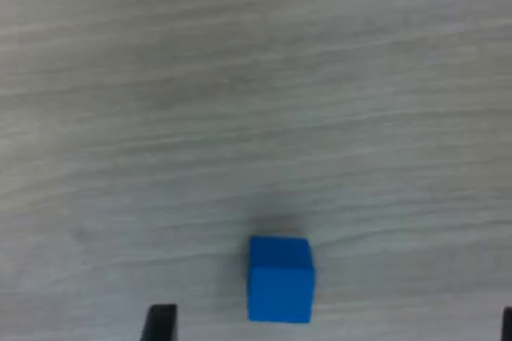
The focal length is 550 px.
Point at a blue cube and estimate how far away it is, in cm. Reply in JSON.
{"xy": [282, 271], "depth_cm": 21.8}
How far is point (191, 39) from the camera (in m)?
0.215
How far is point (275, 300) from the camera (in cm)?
22.1
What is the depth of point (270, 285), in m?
0.219
